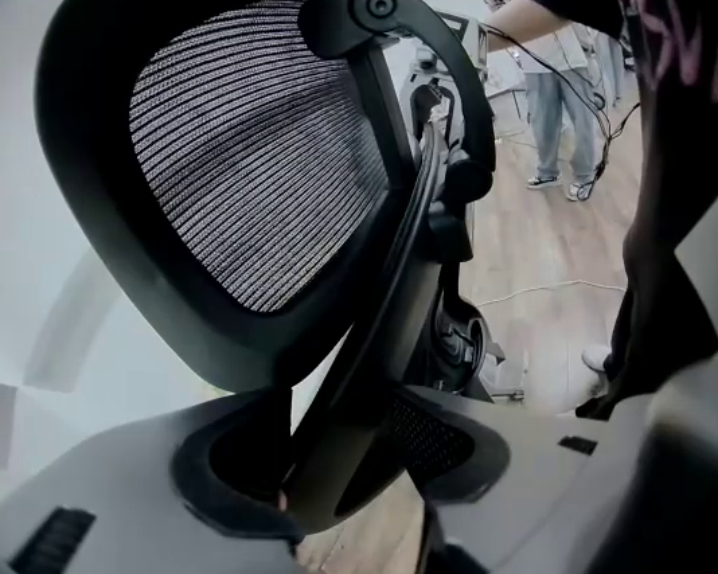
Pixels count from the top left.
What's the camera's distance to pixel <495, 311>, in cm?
103.5

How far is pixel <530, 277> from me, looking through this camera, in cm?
97.8

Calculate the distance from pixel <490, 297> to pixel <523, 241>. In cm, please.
45.4

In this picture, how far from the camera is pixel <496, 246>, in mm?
1222

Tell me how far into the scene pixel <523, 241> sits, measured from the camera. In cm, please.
110.4

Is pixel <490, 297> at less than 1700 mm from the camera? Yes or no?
yes

